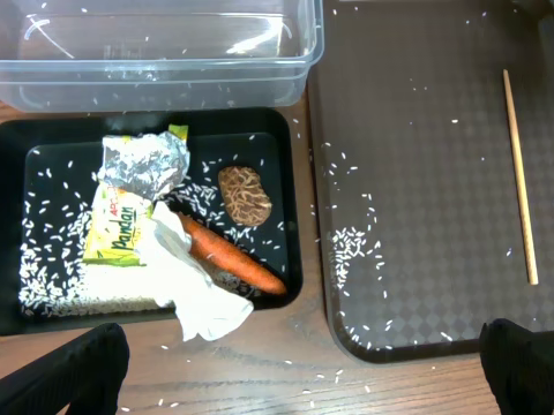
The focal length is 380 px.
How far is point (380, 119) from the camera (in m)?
0.404
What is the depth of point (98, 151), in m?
0.371
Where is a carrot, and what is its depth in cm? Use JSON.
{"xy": [214, 249], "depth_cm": 33.8}
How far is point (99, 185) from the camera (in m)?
0.341
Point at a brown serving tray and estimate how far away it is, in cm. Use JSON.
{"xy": [409, 114], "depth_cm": 40.7}
